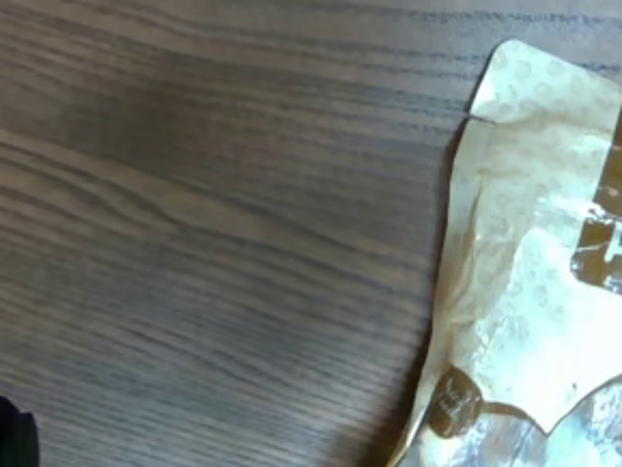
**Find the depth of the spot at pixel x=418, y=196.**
About 9.1in from the camera.

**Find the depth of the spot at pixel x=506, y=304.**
About 8.1in from the camera.

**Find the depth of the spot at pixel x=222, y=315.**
About 9.7in from the camera.

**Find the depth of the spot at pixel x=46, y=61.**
About 9.0in from the camera.

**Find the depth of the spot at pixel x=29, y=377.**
About 10.2in from the camera.

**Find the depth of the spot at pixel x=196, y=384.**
About 10.0in from the camera.

